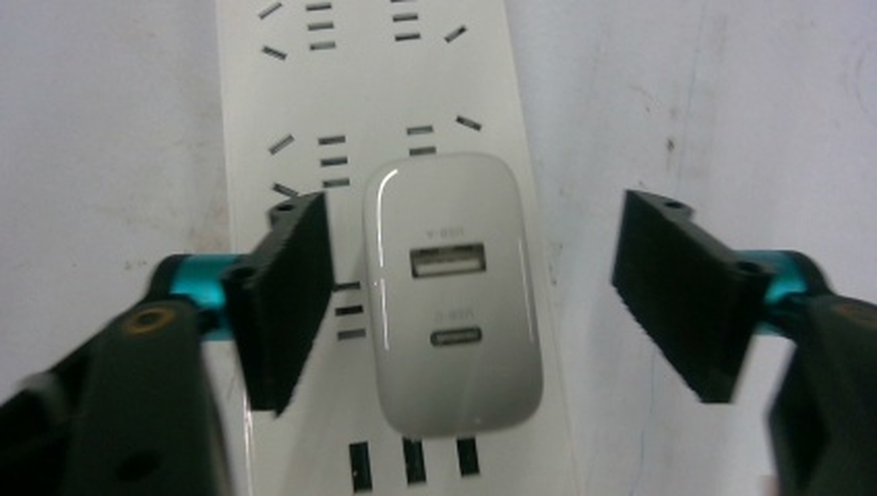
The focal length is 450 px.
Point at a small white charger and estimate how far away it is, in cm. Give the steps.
Location: (451, 294)
Edges: (429, 156), (468, 436)
Size in the image = sqrt((468 - 429)^2 + (436 - 156)^2) = 283 px
Actual size ≈ 4.8 cm
Depth = focal length * actual size / size in the image = 450 * 4.8 / 283 = 7.6 cm
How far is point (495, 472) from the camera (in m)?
0.117
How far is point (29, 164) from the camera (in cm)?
15.4
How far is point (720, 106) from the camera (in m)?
0.166
